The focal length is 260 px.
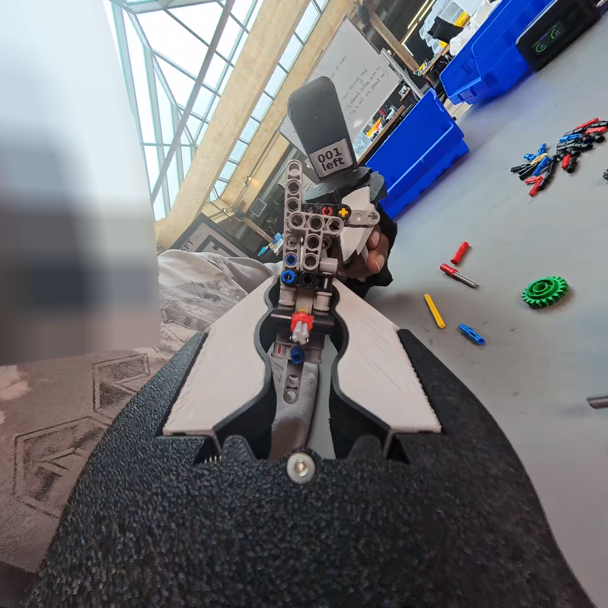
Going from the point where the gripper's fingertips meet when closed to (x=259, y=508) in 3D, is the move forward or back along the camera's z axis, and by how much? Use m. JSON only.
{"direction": "back", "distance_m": 0.107}

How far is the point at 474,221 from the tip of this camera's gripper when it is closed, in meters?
0.239

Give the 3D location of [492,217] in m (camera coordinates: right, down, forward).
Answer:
(0.189, -0.087, 0.256)

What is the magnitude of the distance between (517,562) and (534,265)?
0.201 meters

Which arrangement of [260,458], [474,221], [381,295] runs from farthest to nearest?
[381,295], [474,221], [260,458]

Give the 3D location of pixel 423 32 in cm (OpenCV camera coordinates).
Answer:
(201.0, -456.1, 428.9)

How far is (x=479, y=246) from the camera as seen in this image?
243 millimetres

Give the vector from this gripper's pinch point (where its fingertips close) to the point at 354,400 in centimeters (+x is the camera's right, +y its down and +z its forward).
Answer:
(1.4, 4.1, -8.3)

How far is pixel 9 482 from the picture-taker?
0.565 ft

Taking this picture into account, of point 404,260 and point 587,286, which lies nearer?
point 587,286

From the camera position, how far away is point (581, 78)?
289 mm

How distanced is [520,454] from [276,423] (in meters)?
0.201

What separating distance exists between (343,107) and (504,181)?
7.865 feet

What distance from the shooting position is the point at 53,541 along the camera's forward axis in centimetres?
17.3

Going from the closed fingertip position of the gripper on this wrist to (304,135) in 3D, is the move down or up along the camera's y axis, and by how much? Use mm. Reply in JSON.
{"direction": "up", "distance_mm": 149}

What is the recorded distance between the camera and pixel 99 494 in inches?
2.01

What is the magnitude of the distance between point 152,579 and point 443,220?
15.69 inches

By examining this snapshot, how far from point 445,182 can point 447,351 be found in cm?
35.5

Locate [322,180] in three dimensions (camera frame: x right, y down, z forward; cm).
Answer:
(2.1, -14.0, 29.0)

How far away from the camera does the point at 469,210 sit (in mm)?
303

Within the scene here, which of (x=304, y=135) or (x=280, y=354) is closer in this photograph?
(x=280, y=354)

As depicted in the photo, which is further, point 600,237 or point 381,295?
point 381,295

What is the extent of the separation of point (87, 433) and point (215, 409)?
21.2 centimetres

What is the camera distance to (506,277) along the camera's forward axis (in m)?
0.193

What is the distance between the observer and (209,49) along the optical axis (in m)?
4.730

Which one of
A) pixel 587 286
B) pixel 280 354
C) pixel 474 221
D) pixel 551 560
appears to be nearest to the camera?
pixel 551 560

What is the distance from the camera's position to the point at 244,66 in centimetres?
454.2
